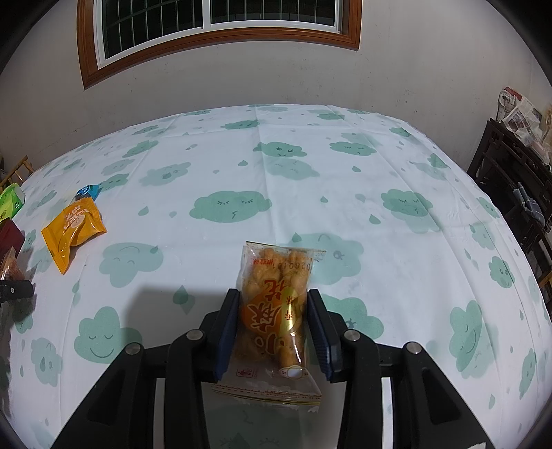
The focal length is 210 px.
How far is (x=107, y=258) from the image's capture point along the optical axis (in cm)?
14.6

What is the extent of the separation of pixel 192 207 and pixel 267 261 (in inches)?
4.05

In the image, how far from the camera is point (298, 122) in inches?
13.04

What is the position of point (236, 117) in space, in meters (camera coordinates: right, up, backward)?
(-0.066, 0.228, -0.351)

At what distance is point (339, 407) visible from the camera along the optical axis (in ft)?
0.279

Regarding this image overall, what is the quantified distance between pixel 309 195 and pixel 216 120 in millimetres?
271

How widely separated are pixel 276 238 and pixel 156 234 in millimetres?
103

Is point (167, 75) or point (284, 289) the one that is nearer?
point (284, 289)

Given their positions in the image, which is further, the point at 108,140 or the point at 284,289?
the point at 108,140

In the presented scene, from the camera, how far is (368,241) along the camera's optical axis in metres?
0.161

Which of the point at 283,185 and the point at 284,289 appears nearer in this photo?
the point at 284,289

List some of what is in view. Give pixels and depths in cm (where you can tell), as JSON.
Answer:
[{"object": "cloud-print tablecloth", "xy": [241, 180], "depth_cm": 21.2}, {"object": "window", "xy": [220, 20]}]

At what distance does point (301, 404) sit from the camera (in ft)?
0.256

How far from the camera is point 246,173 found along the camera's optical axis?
0.724ft

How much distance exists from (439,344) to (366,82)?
1253 mm

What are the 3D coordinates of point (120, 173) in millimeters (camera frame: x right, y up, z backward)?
(-219, 95, -240)

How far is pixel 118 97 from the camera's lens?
747 mm

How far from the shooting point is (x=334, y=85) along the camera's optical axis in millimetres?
865
